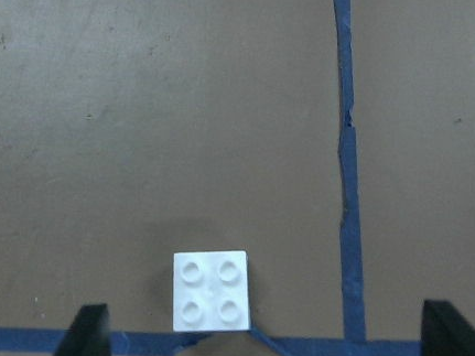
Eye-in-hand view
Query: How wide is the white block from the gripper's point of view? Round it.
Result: 0.03 m
